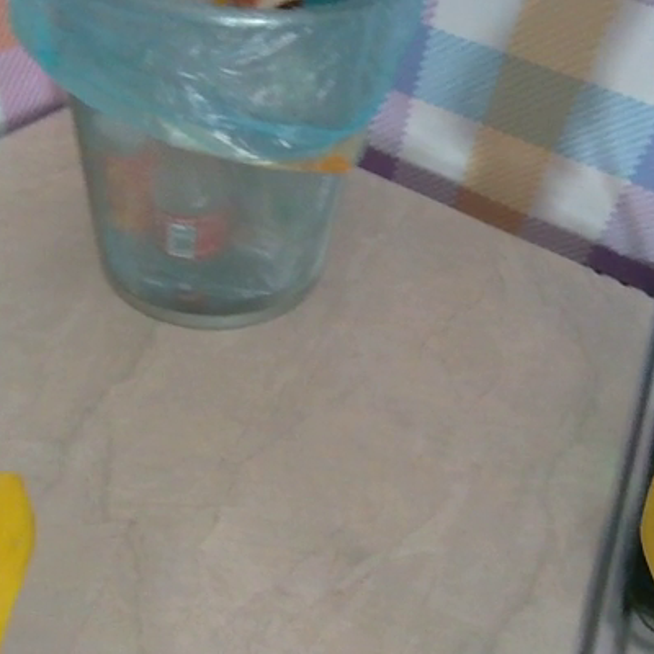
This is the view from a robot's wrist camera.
Q1. Find: distance between gripper tips and the bin at (219, 115). Reply in plain English.
A1. The bin at (219, 115) is 324 millimetres away.

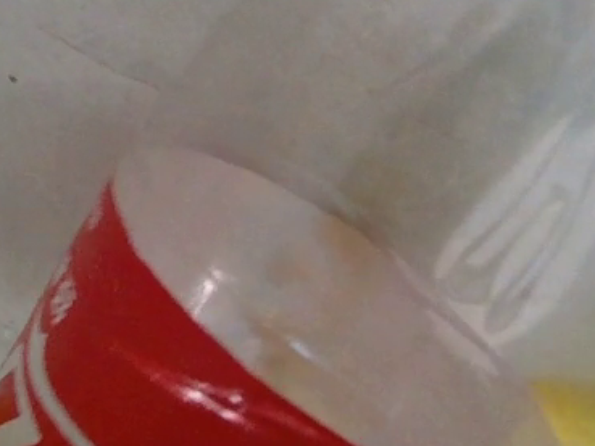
Q2. Find: distance between gripper tips and the red label at (121, 435). Reply in plain English.
A2. The red label at (121, 435) is 40 millimetres away.

